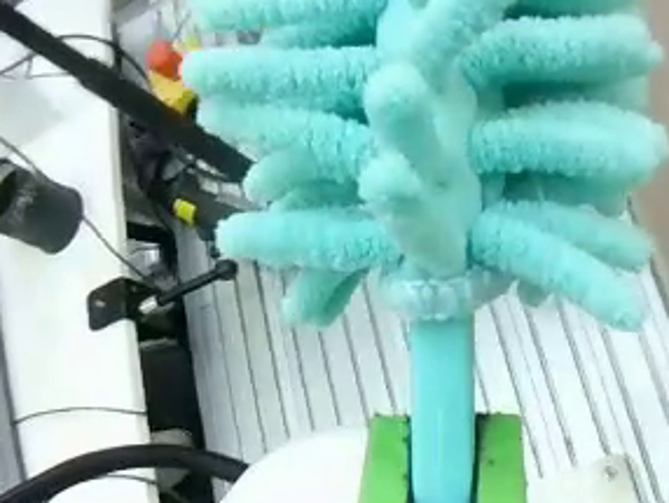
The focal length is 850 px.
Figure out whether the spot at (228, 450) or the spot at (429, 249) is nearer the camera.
spot at (429, 249)
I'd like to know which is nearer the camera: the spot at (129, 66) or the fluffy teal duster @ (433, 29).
fluffy teal duster @ (433, 29)
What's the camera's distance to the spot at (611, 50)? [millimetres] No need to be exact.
102
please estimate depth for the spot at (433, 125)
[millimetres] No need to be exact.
98
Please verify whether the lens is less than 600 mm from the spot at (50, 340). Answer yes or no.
no
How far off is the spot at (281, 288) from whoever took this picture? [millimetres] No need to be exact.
887
